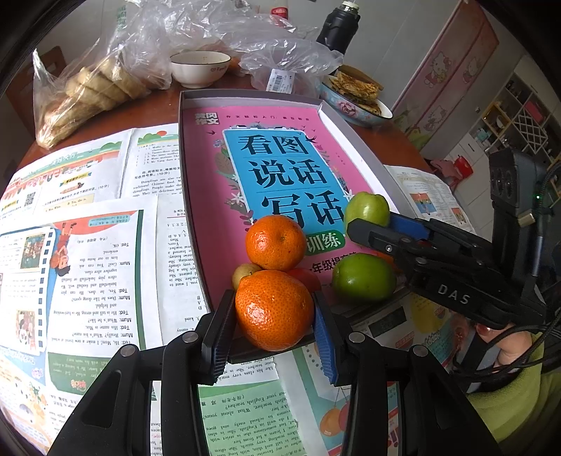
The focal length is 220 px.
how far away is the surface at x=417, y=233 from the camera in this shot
16.5 centimetres
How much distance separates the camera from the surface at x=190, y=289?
14.9 centimetres
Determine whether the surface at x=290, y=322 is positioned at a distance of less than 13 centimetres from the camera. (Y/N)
Y
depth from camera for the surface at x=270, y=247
13.7 centimetres
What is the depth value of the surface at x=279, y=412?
11.9 centimetres
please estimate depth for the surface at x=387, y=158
34.1 centimetres
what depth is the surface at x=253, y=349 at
10.9 centimetres
